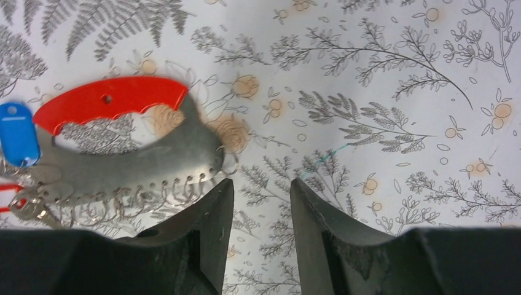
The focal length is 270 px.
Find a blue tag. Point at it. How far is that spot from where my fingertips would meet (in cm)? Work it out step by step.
Where the fingertips would meet: pixel (261, 183), depth ≈ 14.9 cm
Blue tag: pixel (18, 141), depth ≈ 19.9 cm
Forward = object depth - fingertip depth = 19.9 - 14.9 = 5.0 cm
Right of the fingertips ≈ -18.4 cm
Down from the fingertips ≈ -2.5 cm
Distance = √(forward² + right² + down²) = √(5.0² + (-18.4)² + (-2.5)²) = 19.2 cm
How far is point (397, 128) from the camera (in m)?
0.207
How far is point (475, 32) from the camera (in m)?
0.194
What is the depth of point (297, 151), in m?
0.209
